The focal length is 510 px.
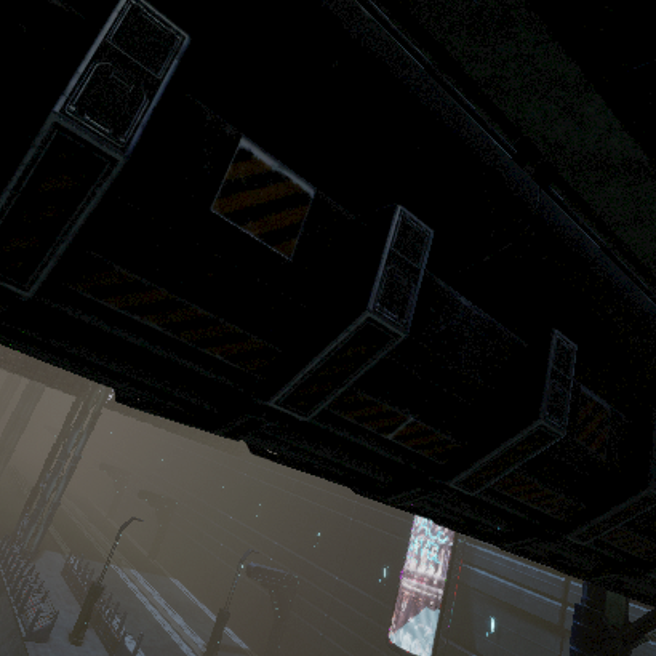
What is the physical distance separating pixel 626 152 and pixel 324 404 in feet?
6.88

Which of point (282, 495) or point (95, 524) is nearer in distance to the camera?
point (282, 495)

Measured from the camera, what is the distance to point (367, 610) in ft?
94.5

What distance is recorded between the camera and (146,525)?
161 ft

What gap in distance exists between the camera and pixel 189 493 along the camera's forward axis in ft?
150

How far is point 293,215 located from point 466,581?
27.2 meters

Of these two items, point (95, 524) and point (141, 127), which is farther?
point (95, 524)

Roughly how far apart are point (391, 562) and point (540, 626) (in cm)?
787

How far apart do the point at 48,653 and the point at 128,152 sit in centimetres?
2792

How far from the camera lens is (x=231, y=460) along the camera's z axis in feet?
142

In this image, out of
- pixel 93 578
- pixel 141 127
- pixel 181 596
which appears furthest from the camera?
pixel 181 596

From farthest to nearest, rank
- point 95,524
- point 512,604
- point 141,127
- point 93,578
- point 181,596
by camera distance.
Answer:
1. point 95,524
2. point 181,596
3. point 93,578
4. point 512,604
5. point 141,127

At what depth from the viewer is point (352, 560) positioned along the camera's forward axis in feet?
101

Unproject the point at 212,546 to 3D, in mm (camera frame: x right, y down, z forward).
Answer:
(-9100, 16242, 40316)

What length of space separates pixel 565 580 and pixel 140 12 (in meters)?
26.2

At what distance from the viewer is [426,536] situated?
2803 cm

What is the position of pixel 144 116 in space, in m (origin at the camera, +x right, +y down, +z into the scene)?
(-0.58, -0.67, 1.49)

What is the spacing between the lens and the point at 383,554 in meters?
29.7

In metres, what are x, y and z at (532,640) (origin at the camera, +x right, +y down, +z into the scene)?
(7.90, 12.24, 23.25)

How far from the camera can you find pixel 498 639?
79.2 ft

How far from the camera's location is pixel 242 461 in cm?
4195

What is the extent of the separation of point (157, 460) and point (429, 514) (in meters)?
53.1

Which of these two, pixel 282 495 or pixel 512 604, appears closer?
pixel 512 604
